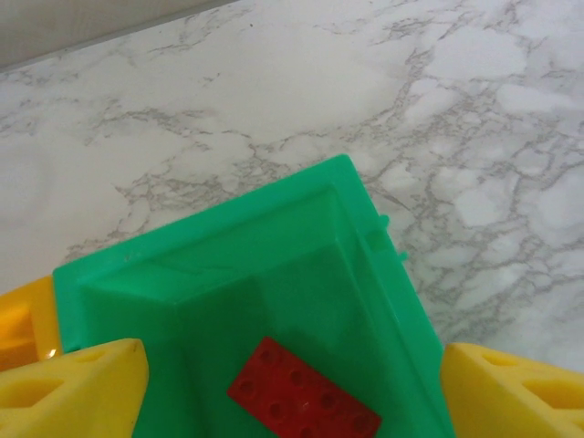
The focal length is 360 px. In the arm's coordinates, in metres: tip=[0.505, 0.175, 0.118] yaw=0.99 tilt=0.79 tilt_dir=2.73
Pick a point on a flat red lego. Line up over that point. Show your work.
Flat red lego: pixel (301, 401)
Where the gripper would land: (326, 356)
Error right in the picture ≈ -0.010 m
Error up in the picture ≈ -0.019 m
Picture right, in the arm's axes = (cos(yaw), sin(yaw)) = (cos(0.99), sin(0.99)) = (0.549, 0.836)
Picture up, in the arm's axes = (-sin(yaw), cos(yaw)) = (-0.836, 0.549)
Move = error right × picture right + error up × picture up = -0.010 × (0.549, 0.836) + (-0.019) × (-0.836, 0.549) = (0.010, -0.019) m
Target = tip + move = (0.505, 0.175) + (0.010, -0.019) = (0.515, 0.156) m
Length of the move = √(0.010² + (-0.019)²) = 0.021 m
Lined up to begin with (within 0.02 m)? 0.021 ≥ 0.02, so no
